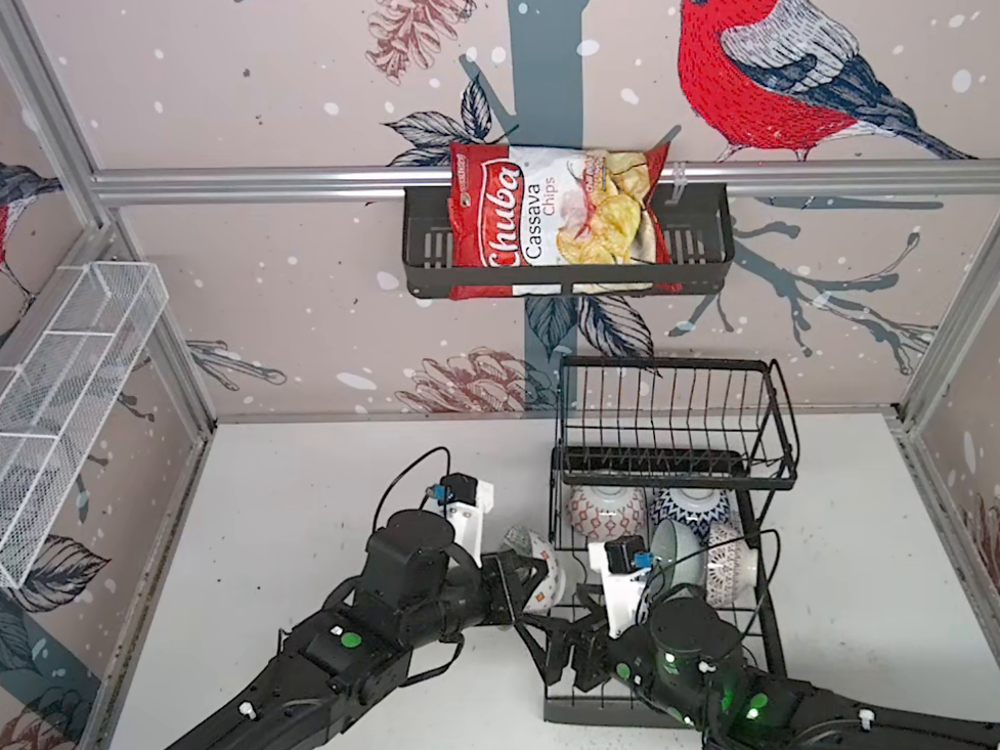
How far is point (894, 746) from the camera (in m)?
0.528
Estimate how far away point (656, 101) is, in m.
0.904
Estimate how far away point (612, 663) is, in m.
0.697
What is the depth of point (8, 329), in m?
0.823
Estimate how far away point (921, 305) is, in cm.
111.1
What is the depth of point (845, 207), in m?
1.001
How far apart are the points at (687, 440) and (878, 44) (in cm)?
55.1
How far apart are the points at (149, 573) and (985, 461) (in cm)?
125.1
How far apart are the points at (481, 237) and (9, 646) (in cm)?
70.3
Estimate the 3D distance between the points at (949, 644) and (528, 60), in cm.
90.3
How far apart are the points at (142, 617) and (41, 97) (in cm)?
66.4
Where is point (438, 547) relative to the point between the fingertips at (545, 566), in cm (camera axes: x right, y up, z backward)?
-9.1, 3.6, 18.1
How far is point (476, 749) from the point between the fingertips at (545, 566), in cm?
26.8
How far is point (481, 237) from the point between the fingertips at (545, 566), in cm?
40.0
